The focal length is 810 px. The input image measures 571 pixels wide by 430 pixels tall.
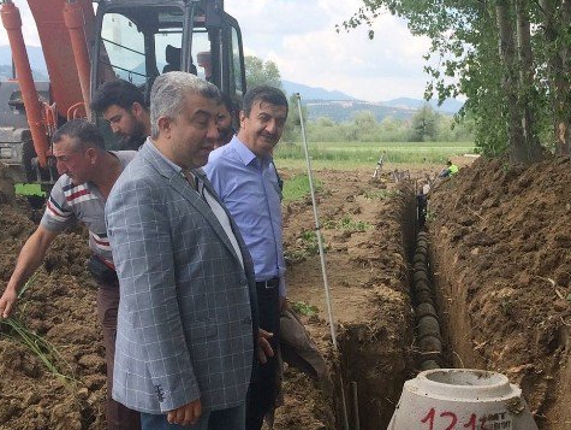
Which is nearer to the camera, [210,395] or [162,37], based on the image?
[210,395]

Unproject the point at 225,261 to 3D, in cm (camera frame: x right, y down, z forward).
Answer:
(-22, 18, 302)

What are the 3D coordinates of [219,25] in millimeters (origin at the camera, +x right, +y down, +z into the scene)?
(-725, -2128, 9494)

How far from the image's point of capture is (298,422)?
16.6 feet

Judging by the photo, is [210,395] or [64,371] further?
[64,371]

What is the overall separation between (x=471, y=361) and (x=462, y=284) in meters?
0.98

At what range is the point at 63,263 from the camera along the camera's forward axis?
7.55 m

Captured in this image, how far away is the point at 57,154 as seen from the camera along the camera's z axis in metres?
4.25

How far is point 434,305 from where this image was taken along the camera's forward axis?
10.8 m

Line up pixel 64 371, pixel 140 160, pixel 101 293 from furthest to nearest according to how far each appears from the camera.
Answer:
pixel 64 371 > pixel 101 293 > pixel 140 160

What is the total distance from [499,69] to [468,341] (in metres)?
4.70

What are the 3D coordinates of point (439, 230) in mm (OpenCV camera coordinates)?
(2386, 241, 12352)

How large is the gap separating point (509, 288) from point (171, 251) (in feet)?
15.9

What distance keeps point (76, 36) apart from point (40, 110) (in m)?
1.01

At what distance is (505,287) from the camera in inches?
283

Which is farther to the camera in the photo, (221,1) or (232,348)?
(221,1)

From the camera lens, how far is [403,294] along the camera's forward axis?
8.92 metres

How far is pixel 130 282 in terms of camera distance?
2.92 metres

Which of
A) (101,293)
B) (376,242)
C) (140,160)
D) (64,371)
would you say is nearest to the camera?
(140,160)

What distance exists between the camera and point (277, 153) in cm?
4161

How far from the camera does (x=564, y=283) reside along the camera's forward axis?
6848 mm

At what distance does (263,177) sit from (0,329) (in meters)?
2.64

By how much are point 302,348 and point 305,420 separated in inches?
33.4
